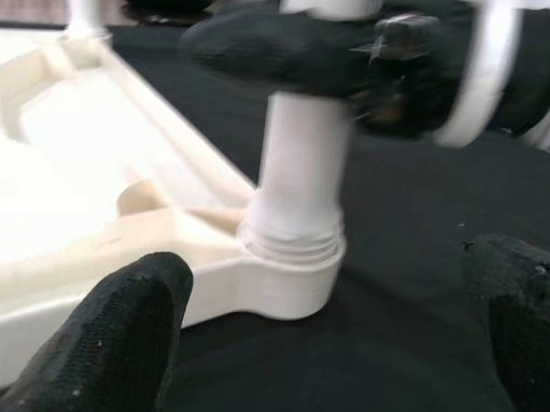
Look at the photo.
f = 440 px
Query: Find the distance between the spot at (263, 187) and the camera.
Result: 20.6 centimeters
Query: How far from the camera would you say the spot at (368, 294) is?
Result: 24.0 centimeters
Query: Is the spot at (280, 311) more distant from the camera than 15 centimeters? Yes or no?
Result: yes
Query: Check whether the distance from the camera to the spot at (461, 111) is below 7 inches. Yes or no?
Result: yes
